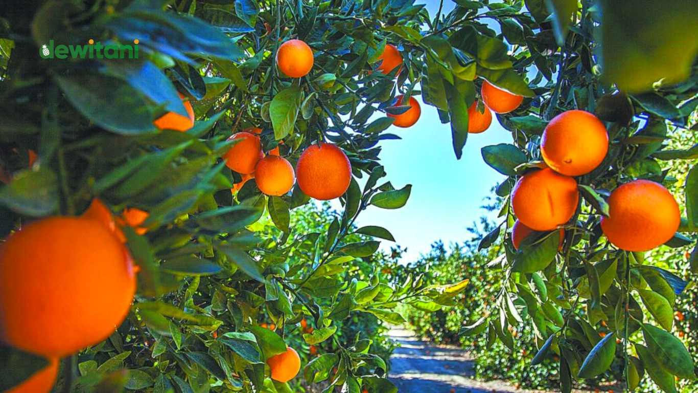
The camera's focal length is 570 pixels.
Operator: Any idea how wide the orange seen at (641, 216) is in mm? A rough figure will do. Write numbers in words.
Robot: Seventy-five millimetres.
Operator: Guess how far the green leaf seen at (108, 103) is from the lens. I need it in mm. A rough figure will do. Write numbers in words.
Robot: Three hundred sixty-eight millimetres.
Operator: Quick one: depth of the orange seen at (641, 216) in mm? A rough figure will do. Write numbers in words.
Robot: Six hundred fourteen millimetres.
